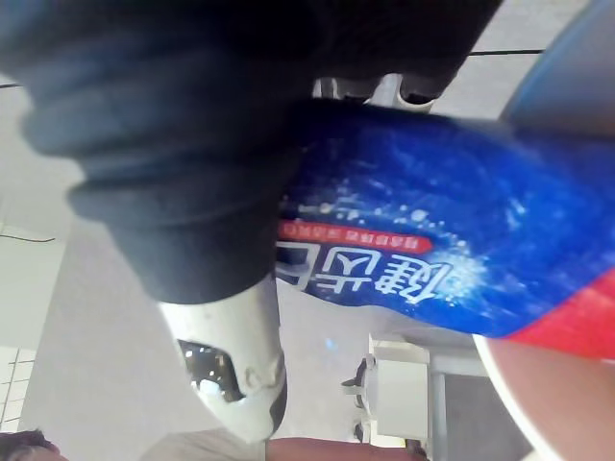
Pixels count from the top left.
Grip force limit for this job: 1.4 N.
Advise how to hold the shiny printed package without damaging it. Grip gently, avoid squeezing
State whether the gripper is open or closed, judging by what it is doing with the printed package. The gripper appears to be closed on the package.
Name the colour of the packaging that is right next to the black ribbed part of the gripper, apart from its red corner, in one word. Blue
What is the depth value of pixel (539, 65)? That's 3.2 inches.
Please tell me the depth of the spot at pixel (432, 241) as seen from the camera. 3.1 inches from the camera.
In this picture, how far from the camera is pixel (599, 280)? Its depth is about 2.9 inches.
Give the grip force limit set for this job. 1.4 N
